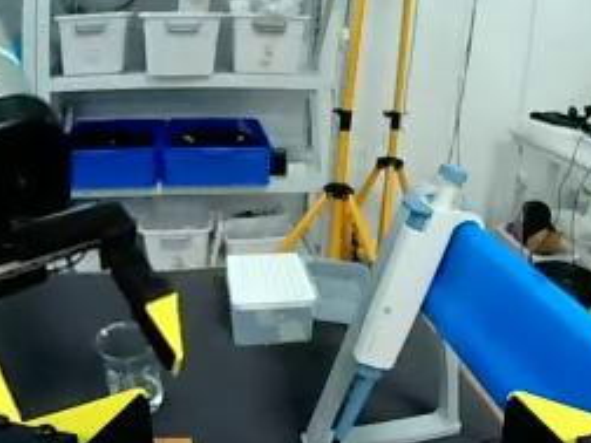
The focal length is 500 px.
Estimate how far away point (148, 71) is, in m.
1.629
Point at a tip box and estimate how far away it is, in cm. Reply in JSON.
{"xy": [270, 296], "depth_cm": 60.1}
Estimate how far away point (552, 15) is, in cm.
251.7
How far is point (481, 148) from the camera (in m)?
2.721
